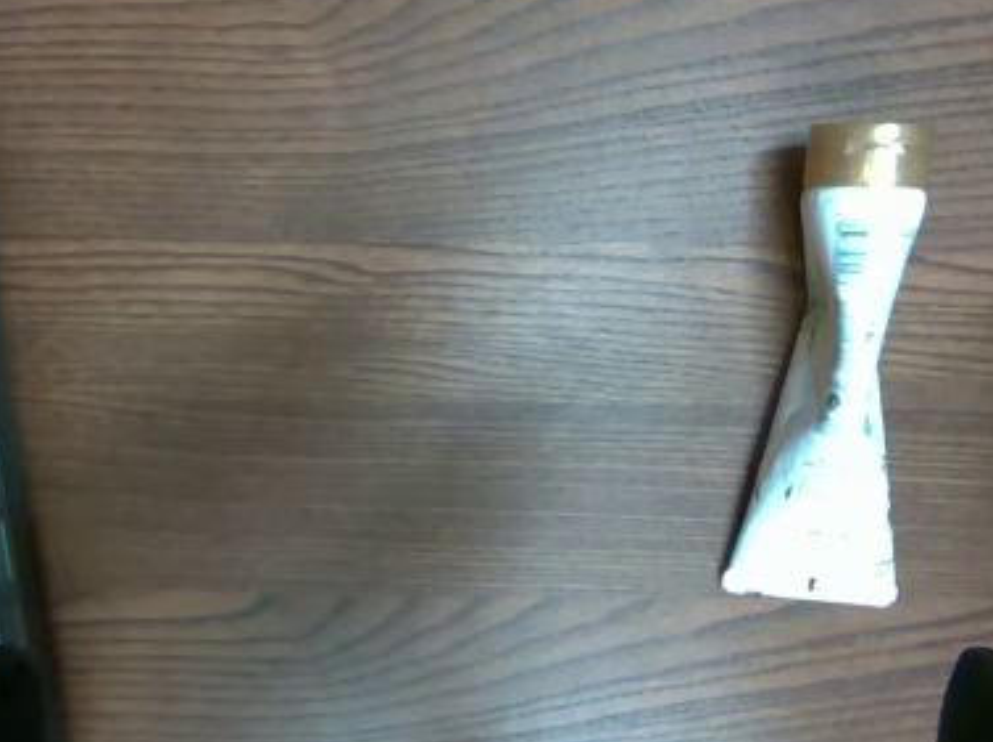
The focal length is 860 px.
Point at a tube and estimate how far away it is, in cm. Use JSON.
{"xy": [817, 548], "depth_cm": 37.6}
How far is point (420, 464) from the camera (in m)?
0.398
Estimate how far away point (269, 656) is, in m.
0.405
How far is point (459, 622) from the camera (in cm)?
40.4
